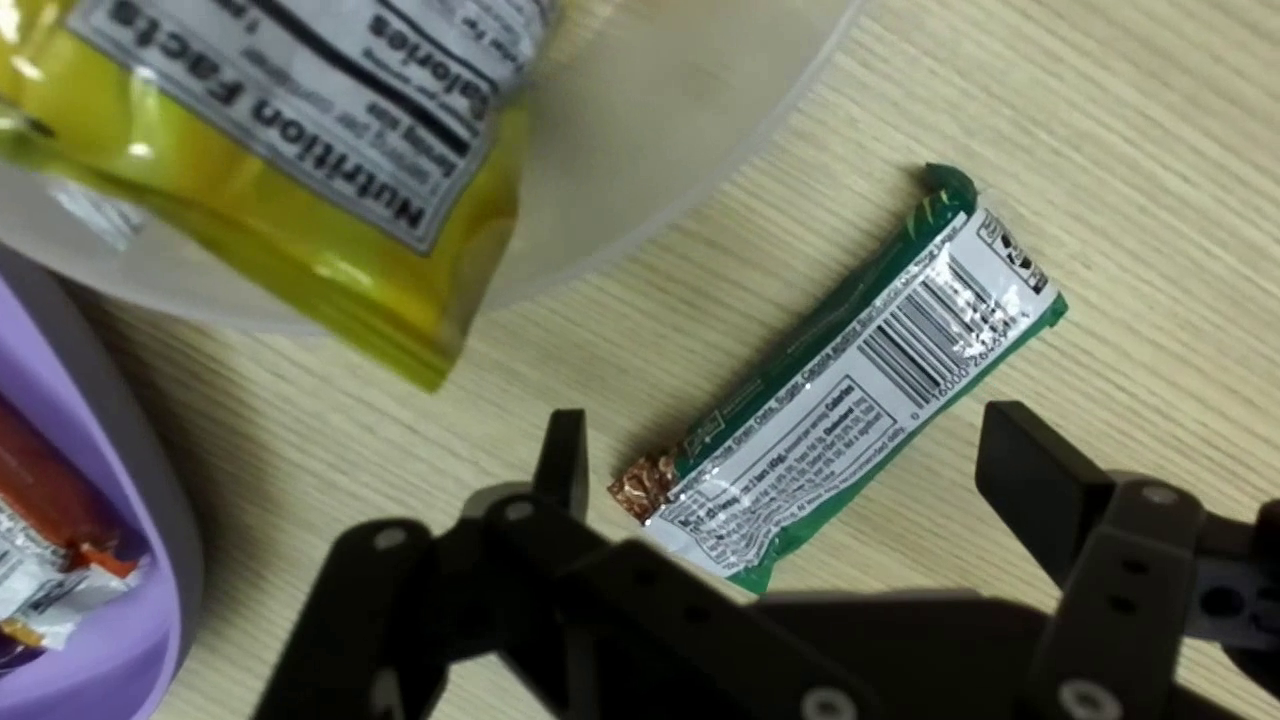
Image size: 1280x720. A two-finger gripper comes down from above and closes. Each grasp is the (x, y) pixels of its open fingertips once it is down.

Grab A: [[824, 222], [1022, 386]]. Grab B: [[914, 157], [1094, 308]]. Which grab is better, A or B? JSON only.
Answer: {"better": "A", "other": "off_balance"}

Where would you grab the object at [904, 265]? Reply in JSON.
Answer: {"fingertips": [[746, 321], [903, 474]]}

